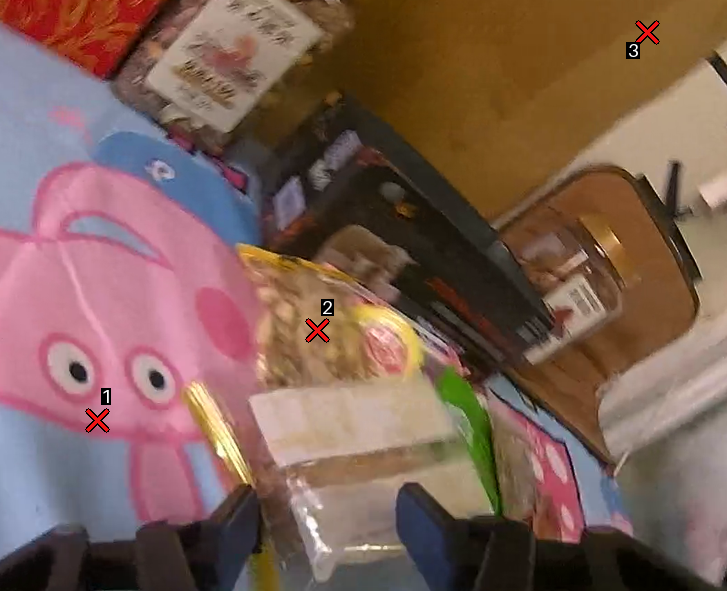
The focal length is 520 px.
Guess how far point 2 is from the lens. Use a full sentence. The depth of point 2 is 8.6 inches.
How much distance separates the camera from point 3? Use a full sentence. The distance from the camera to point 3 comes out to 15.6 inches.
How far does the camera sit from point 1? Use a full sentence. Judging by eye, point 1 is 5.3 inches from the camera.
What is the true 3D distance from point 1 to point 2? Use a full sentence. In the real scene, point 1 and point 2 are separated by 4.1 inches, point to point.
